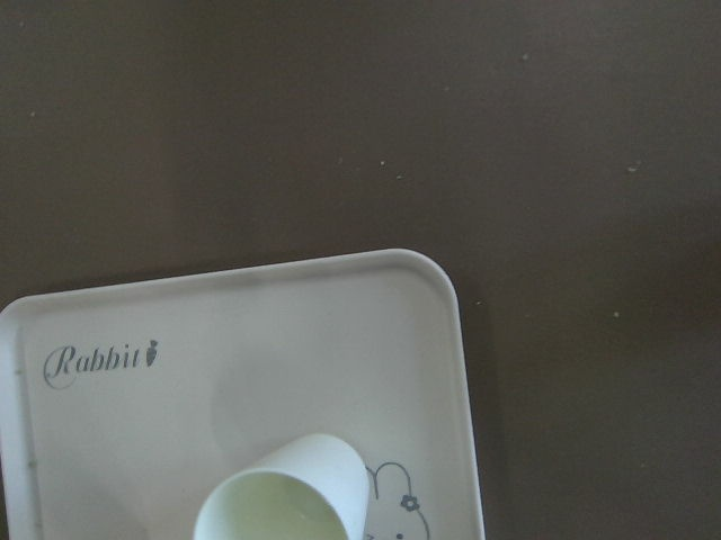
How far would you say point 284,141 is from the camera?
315 millimetres

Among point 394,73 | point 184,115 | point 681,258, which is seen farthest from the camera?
point 184,115

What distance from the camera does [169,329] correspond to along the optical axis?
0.33 metres

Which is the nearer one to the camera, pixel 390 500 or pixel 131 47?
pixel 390 500

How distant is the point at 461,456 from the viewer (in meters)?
0.29

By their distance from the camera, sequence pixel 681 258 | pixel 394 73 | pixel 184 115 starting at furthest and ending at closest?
pixel 184 115, pixel 394 73, pixel 681 258

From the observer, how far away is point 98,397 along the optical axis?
34.0 cm

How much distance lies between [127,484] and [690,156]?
38.4cm

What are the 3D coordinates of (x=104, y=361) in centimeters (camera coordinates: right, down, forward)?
(-16.8, 6.1, 33.9)

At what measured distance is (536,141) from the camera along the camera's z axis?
28.6 centimetres

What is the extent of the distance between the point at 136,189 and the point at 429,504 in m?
0.26

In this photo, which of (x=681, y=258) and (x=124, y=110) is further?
(x=124, y=110)

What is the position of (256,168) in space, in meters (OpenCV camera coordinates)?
(-0.065, -0.061, 0.319)

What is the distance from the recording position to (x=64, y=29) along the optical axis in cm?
34.5

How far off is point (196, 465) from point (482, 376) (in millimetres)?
186

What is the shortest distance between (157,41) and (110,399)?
0.23m

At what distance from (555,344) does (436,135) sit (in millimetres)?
134

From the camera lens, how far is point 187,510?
328mm

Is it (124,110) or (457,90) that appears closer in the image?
(457,90)

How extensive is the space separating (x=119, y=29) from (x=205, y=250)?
0.510ft

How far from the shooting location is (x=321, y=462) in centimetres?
27.9

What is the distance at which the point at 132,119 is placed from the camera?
33.5 cm

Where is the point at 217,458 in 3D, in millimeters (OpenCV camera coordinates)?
(-89, 118, 323)
